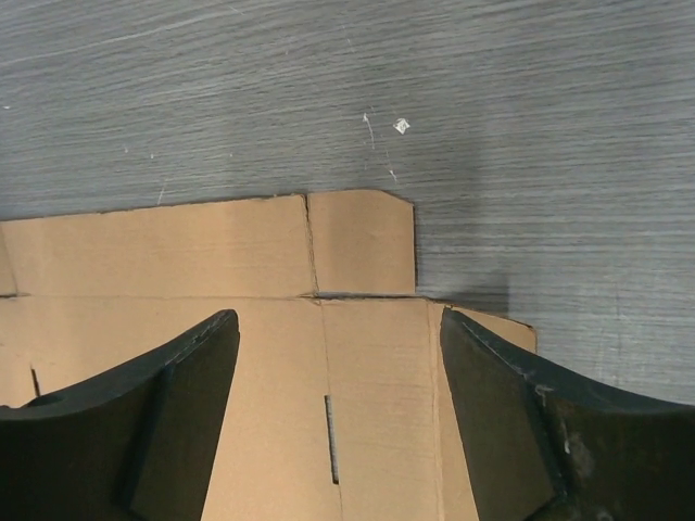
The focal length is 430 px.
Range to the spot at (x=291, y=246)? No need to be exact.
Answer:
It's roughly 25cm from the lens.
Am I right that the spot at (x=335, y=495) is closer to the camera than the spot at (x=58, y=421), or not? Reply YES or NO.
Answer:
NO.
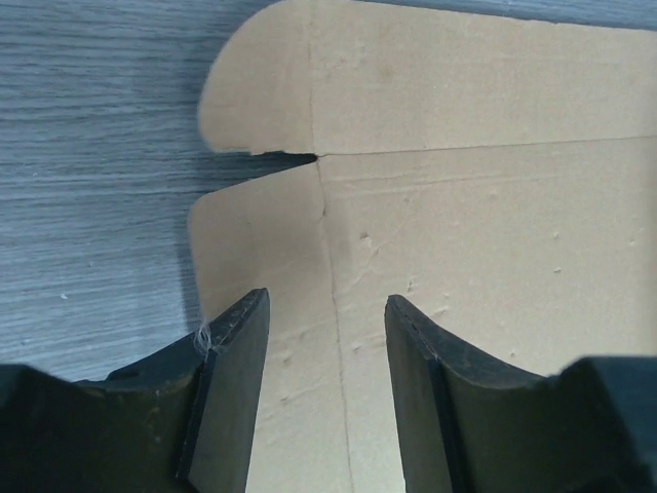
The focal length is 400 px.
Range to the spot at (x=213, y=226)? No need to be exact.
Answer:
It's roughly 17cm from the lens.
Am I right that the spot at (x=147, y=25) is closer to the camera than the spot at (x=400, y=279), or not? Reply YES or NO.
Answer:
YES.
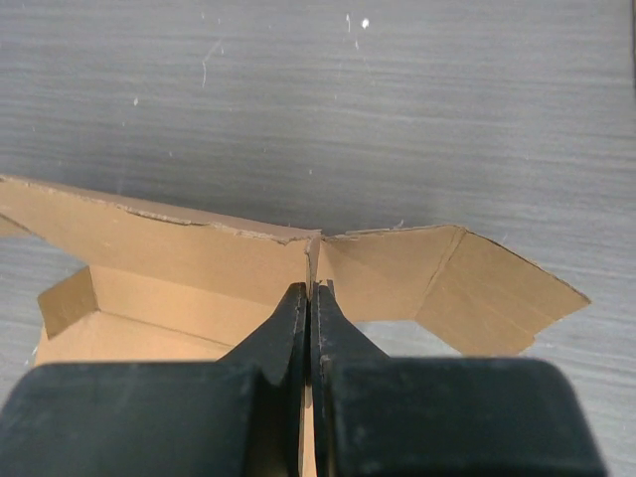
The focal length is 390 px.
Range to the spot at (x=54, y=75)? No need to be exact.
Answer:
It's roughly 45cm from the lens.
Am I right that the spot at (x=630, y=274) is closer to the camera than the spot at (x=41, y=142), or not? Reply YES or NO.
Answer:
YES.
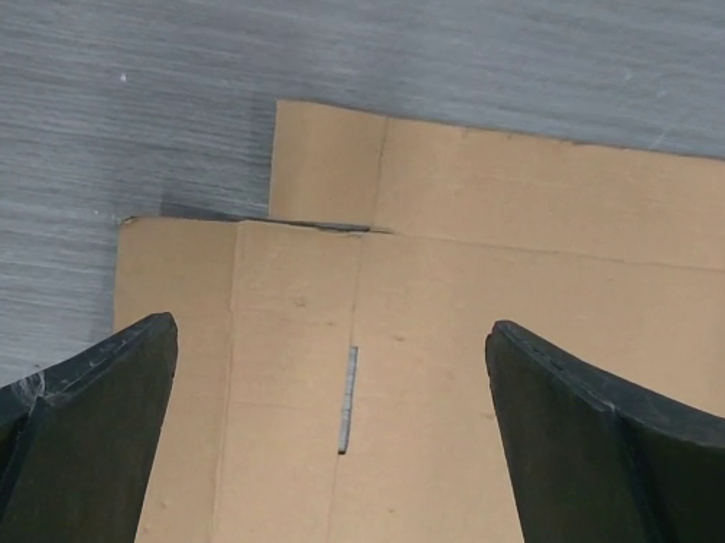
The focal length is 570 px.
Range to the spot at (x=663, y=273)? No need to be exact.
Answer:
It's roughly 32cm from the lens.
